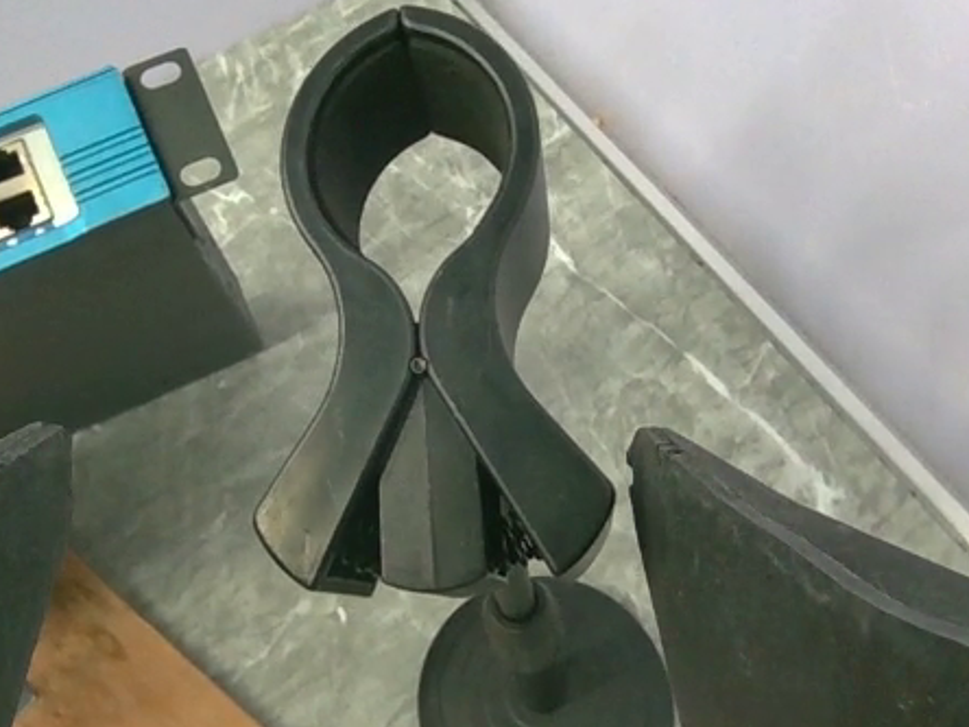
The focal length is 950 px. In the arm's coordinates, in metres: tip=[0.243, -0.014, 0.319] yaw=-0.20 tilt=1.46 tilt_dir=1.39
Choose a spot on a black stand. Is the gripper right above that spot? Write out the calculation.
Black stand: at (437, 487)
Where the gripper would land: (345, 444)
Offset right in the image ≈ 0.016 m
Offset up in the image ≈ -0.011 m
Image right, in the arm's axes = (cos(yaw), sin(yaw)) = (cos(-0.20), sin(-0.20)) = (0.980, -0.199)
Image up, in the arm's axes = (-sin(yaw), cos(yaw)) = (0.199, 0.980)
Move = offset right × image right + offset up × image up = 0.016 × (0.980, -0.199) + (-0.011) × (0.199, 0.980) = (0.013, -0.014) m
New position = tip + move = (0.243, -0.014) + (0.013, -0.014) = (0.256, -0.028) m
Length of the move = √(0.013² + (-0.014)²) = 0.019 m
Lined up (within 0.02 m)? 0.019 < 0.02, so yes
